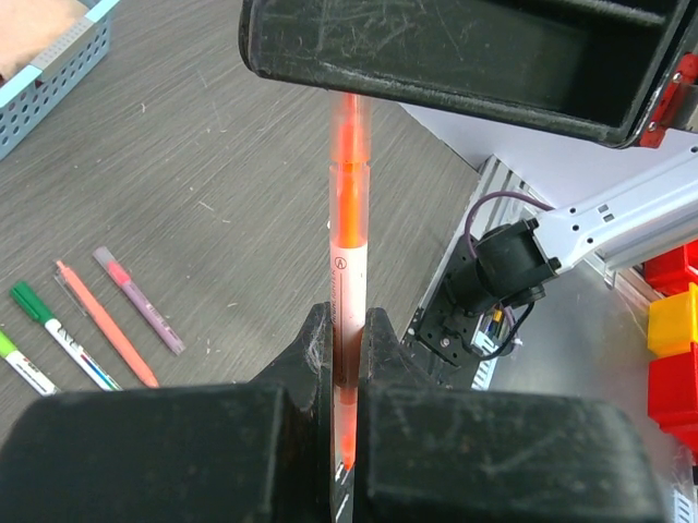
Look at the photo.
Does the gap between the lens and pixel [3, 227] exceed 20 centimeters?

yes

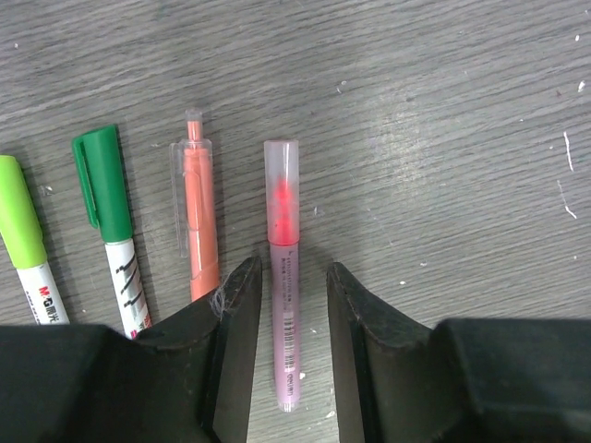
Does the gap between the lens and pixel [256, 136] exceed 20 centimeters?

no

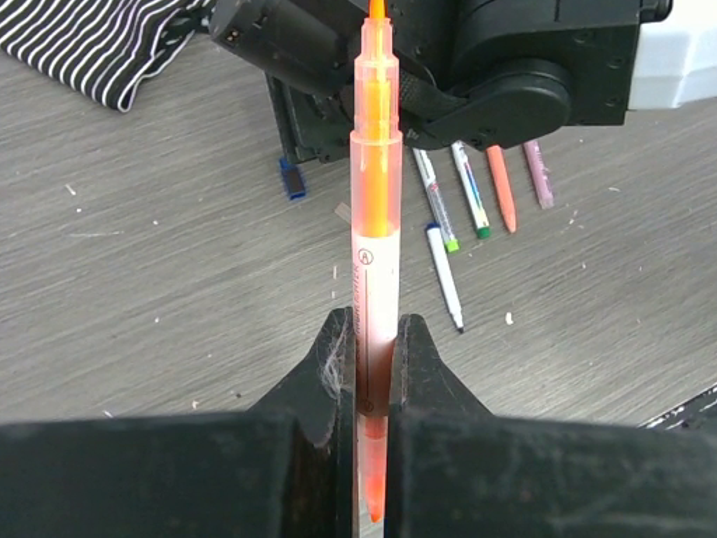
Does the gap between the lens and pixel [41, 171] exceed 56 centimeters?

no

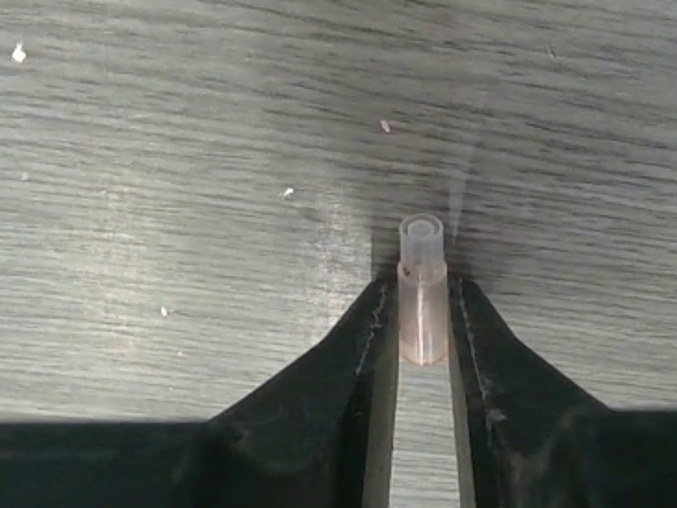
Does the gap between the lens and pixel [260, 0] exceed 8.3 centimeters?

yes

